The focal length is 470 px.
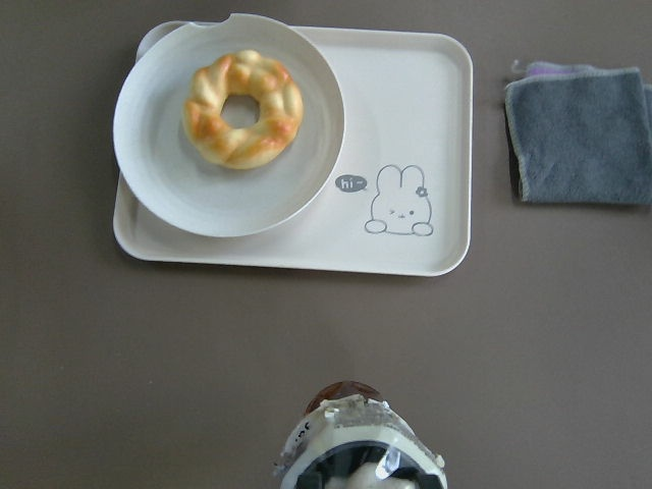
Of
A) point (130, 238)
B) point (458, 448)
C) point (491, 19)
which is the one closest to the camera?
point (458, 448)

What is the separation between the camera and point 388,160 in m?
0.422

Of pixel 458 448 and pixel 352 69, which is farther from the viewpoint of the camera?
pixel 352 69

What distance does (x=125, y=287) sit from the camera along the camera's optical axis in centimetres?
40.8

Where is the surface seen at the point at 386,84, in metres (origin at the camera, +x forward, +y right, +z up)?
(0.434, 0.055, 0.146)

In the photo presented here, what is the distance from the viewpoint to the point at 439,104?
43.0 cm

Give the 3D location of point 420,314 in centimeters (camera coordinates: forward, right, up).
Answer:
(40.2, 7.9, -6.1)

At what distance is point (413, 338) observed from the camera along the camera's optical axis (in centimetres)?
39.9

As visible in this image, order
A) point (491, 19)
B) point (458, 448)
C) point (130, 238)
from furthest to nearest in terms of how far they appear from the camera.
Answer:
1. point (491, 19)
2. point (130, 238)
3. point (458, 448)

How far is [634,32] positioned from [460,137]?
0.199 meters

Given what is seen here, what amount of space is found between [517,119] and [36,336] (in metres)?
0.461

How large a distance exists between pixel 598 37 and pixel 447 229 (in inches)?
9.34

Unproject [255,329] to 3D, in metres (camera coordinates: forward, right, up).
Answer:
(0.402, -0.061, -0.074)

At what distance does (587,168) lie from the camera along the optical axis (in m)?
0.412

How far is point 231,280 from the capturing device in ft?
1.340

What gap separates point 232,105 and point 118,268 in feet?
0.577

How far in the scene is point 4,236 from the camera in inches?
16.41

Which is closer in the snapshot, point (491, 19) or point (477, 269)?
point (477, 269)

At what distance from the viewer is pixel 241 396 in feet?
1.289

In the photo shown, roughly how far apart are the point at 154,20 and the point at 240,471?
414 mm

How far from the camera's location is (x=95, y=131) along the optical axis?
432 mm

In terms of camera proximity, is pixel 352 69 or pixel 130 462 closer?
pixel 130 462

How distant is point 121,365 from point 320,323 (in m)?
0.171
